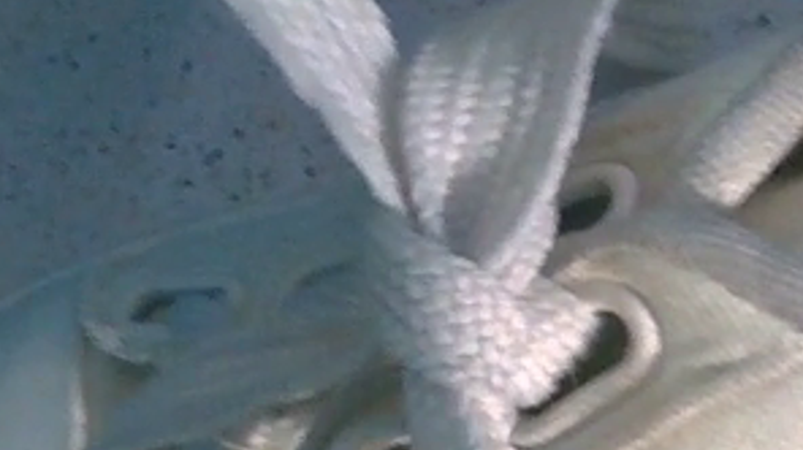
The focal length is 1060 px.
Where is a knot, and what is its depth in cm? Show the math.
Position in the image: (481, 329)
Edge pixels: (431, 382), (485, 266)
Apparent size = √((485 - 431)² + (382 - 266)²) = 128 px
Physical size ≈ 1.2 cm
Depth = focal length × physical size / apparent size = 1060 × 1.2 / 128 = 9.9 cm
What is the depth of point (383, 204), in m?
0.094
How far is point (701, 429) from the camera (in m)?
0.106
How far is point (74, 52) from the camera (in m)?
0.259
